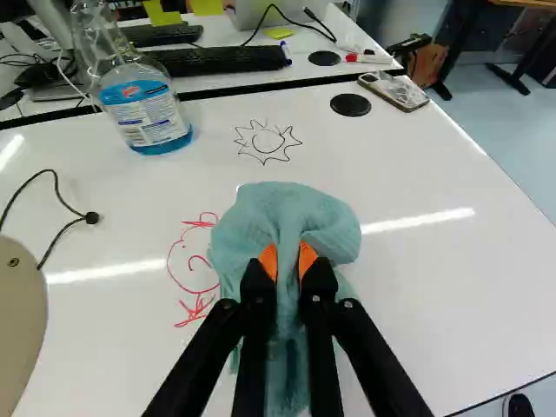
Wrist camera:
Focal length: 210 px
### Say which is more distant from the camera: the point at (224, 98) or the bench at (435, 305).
point at (224, 98)

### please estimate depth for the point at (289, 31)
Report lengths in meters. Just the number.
0.66

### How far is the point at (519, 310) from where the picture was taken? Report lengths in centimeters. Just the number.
23

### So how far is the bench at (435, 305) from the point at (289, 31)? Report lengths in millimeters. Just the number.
824

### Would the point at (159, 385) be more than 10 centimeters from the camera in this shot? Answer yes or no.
yes

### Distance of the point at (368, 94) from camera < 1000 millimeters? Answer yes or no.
yes

